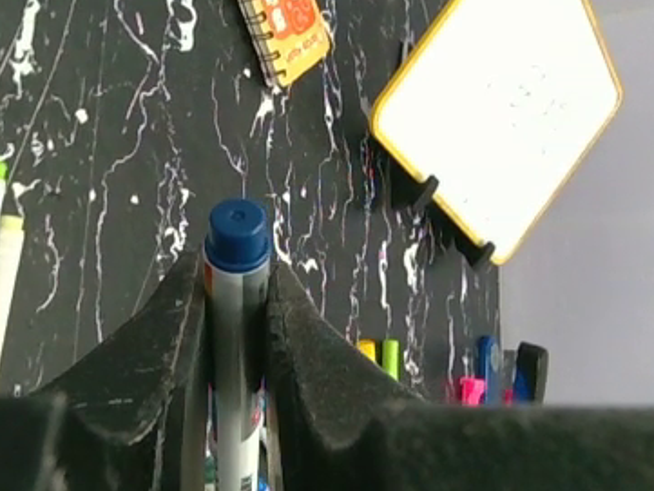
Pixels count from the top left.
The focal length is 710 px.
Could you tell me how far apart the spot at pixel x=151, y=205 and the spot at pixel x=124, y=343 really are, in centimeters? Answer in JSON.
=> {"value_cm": 25.8}
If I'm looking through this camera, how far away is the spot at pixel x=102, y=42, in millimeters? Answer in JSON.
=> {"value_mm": 318}
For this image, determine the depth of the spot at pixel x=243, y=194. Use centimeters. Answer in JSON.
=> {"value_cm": 41.1}
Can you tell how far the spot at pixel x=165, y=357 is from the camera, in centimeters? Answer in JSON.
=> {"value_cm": 9.0}
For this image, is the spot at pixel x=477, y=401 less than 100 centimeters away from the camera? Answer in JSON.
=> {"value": true}
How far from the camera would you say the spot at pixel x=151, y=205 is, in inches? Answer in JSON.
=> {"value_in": 13.5}
